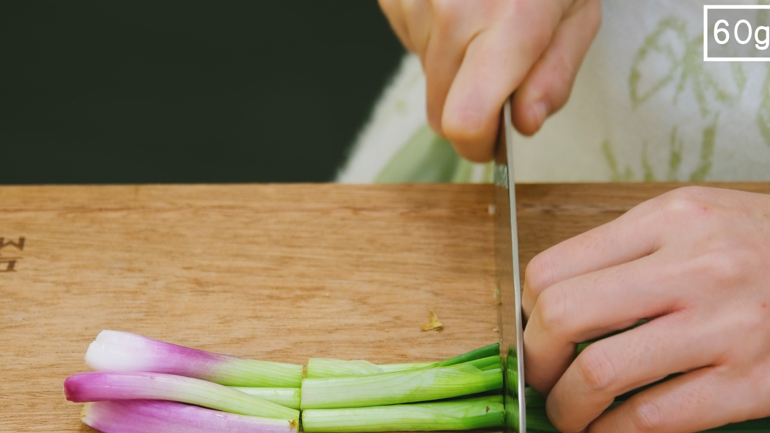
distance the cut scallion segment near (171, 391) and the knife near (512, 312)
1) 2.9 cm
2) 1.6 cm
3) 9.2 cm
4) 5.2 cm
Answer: 3
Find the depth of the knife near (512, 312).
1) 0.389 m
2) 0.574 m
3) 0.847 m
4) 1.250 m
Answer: 1
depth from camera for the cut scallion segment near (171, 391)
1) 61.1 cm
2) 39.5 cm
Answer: 2
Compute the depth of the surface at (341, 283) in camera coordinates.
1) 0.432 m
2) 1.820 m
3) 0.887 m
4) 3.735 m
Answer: 1
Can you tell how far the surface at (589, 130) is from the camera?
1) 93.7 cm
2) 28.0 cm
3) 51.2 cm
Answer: 3
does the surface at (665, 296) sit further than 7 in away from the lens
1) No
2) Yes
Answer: 2
